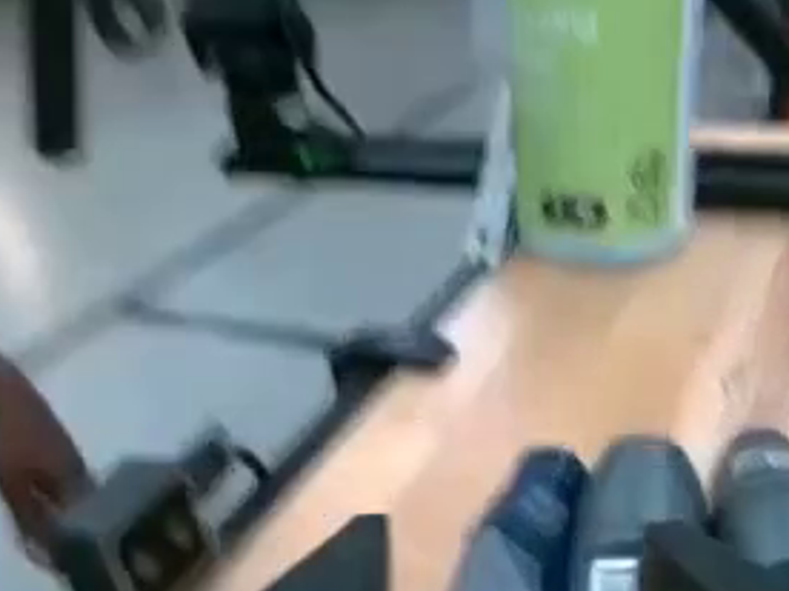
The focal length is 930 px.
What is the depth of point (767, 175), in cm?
59.2
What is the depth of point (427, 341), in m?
0.472
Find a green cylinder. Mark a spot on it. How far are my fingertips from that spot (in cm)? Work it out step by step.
Where the fingertips would meet: at (507, 553), depth ≈ 10.9 cm
Green cylinder: at (601, 52), depth ≈ 47.7 cm
Ahead = object depth − fingertip depth = 47.7 − 10.9 = 36.8 cm
Right of the fingertips ≈ 8.4 cm
Down from the fingertips ≈ -19.4 cm
Total distance = √(ahead² + right² + down²) = √(36.8² + 8.4² + (-19.4)²) = 42.4 cm
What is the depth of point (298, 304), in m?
2.382
